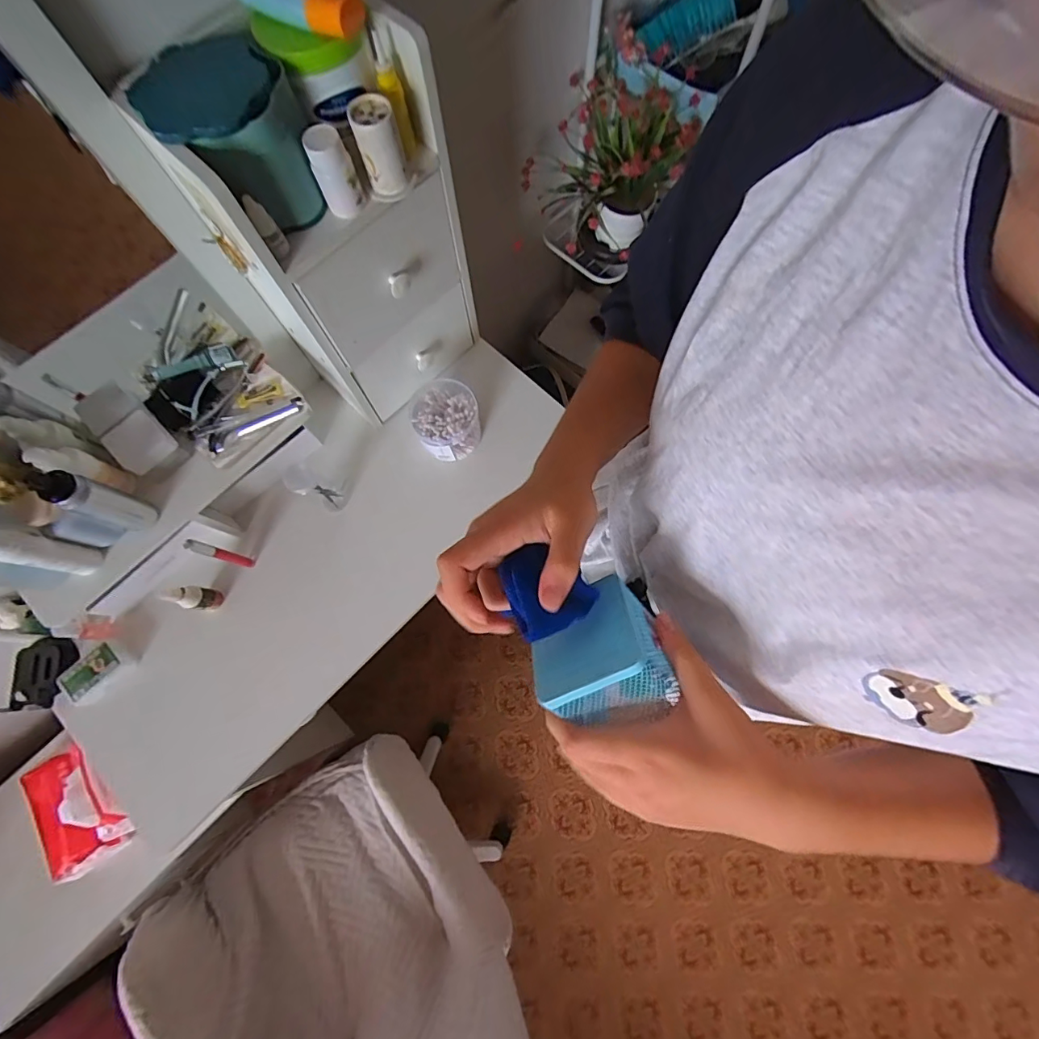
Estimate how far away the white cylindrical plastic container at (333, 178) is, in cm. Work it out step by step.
Opposite edges: (315, 124), (353, 218)
Real size ~ 9.2 cm
Size in pixels = sqrt((353 - 315)**2 + (218 - 124)**2) = 101 px
Focal length ~ 470 px
Depth = focal length * real size / size in pixels = 470 * 9.2 / 101 = 42.8 cm
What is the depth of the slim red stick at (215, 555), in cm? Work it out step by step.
Opposite edges: (184, 543), (254, 565)
Real size ~ 9.9 cm
Size in pixels = sqrt((254 - 184)**2 + (565 - 543)**2) = 73 px
Depth = focal length * real size / size in pixels = 470 * 9.9 / 73 = 63.7 cm
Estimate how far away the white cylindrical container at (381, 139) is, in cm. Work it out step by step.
Opposite edges: (363, 94), (395, 198)
Real size ~ 10.0 cm
Size in pixels = sqrt((395 - 363)**2 + (198 - 94)**2) = 109 px
Depth = focal length * real size / size in pixels = 470 * 10.0 / 109 = 43.1 cm
